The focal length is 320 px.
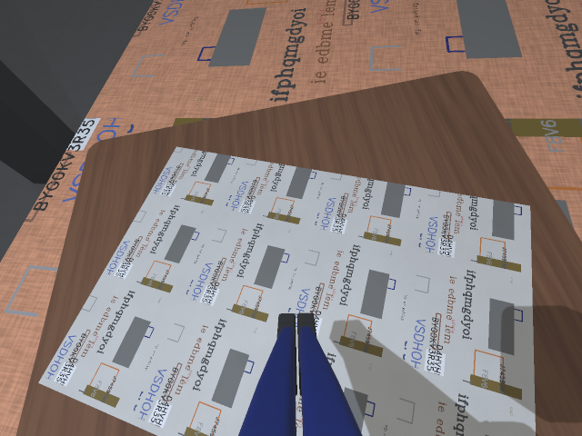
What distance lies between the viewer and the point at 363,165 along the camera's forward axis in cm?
26.8

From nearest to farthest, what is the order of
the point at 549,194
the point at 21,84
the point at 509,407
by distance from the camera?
the point at 509,407, the point at 549,194, the point at 21,84

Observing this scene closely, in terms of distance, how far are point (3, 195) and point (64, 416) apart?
1.778 meters

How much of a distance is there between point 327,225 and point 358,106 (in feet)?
0.419

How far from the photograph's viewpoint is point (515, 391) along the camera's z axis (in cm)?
18.0

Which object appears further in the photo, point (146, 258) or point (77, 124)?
point (77, 124)

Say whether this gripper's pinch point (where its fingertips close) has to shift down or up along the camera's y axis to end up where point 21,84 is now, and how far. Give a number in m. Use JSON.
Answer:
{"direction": "up", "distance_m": 0.497}

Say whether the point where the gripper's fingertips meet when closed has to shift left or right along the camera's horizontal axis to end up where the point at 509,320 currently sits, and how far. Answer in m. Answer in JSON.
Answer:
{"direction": "right", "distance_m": 0.132}

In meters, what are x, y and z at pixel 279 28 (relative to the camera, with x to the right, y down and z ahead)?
(-0.013, -0.224, 0.381)

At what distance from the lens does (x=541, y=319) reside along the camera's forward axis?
0.196m

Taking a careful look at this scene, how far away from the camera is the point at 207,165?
29.0 centimetres

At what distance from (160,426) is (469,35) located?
0.431m

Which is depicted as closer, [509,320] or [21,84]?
[509,320]

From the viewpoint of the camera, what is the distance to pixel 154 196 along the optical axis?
0.924ft

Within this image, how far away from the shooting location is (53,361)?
0.733 ft

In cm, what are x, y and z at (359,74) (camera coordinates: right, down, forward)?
(6.9, -14.5, 32.5)

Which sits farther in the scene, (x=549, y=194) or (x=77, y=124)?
(x=77, y=124)

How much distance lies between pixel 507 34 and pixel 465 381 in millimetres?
333

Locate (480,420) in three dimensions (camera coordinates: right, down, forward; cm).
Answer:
(10.4, 11.1, 17.6)

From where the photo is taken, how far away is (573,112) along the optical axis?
0.268 m

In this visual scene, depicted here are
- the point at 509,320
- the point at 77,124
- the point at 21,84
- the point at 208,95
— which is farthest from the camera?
the point at 77,124

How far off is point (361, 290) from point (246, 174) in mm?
136

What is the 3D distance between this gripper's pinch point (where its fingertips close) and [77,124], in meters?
1.959

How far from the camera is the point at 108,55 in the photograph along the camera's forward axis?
1.943m

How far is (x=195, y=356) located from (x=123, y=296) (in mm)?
76

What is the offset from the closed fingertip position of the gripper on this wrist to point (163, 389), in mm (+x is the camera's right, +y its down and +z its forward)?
(-84, 60, 56)

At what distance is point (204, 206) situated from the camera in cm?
26.9
